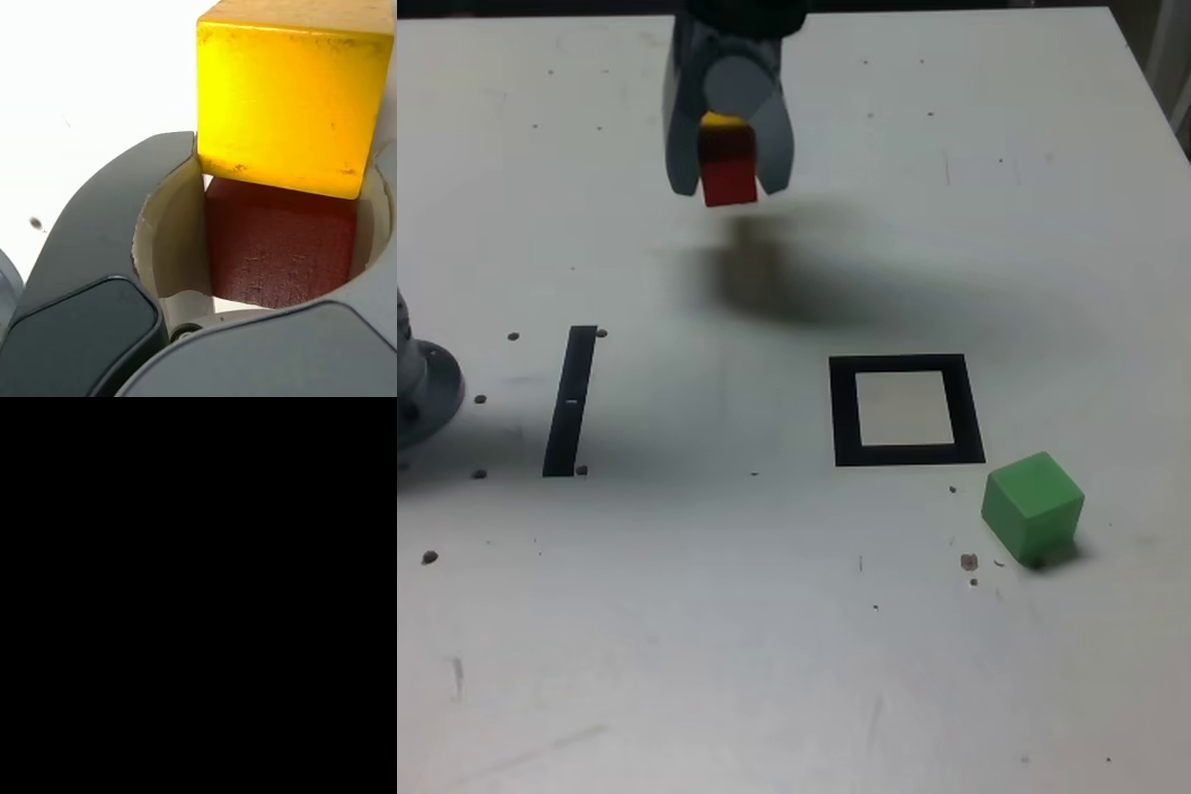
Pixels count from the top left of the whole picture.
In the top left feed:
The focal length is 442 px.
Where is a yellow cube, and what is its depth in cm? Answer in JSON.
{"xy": [293, 88], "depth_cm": 9.4}
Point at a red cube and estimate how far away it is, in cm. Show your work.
Location: (280, 240)
Opposite edges: (208, 236), (351, 260)
Apparent size = sqrt((351 - 208)^2 + (260 - 236)^2) = 145 px
True size ≈ 3.7 cm
Distance from the camera = focal length * true size / apparent size = 442 * 3.7 / 145 = 11.3 cm
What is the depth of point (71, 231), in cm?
8.6
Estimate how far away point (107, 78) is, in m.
0.221
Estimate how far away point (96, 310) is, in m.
0.070
